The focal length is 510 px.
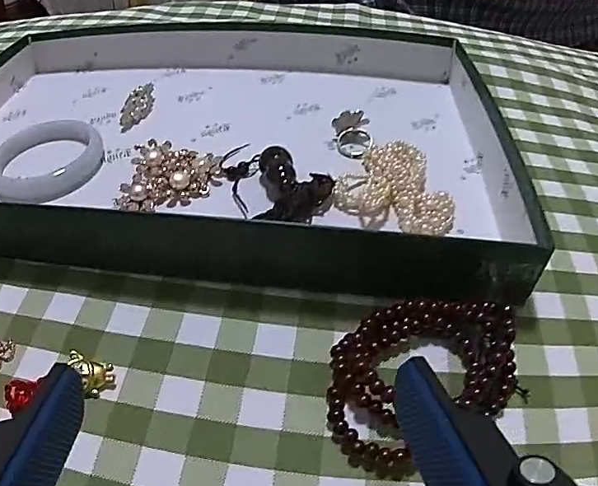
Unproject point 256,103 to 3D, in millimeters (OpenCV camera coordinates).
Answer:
(-25, -87, 307)

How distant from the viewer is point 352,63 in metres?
0.336

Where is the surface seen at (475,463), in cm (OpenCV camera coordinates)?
(3.2, 3.8, 7.9)

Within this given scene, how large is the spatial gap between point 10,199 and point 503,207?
0.807ft

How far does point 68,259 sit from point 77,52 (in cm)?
21.9

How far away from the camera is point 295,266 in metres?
0.189

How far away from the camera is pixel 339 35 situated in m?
0.326

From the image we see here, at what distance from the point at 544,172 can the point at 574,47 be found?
1.026 meters

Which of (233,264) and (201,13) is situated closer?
(233,264)

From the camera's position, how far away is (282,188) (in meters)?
0.228

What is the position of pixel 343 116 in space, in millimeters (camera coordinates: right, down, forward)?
(25, -68, 266)

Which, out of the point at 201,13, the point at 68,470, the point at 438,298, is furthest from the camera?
the point at 201,13

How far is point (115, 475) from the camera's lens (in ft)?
0.455

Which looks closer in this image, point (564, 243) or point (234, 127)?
point (564, 243)

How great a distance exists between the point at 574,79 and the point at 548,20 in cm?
67.8

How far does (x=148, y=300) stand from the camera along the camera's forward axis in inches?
7.56

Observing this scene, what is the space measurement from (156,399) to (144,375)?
0.011 m

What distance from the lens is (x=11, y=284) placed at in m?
0.193

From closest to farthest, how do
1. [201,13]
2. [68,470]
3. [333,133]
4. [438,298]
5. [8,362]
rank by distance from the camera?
[68,470] < [8,362] < [438,298] < [333,133] < [201,13]

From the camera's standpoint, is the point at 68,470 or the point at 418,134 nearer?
the point at 68,470

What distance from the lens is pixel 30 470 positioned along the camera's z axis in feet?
0.243

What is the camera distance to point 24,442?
76mm

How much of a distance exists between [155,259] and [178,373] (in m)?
0.049
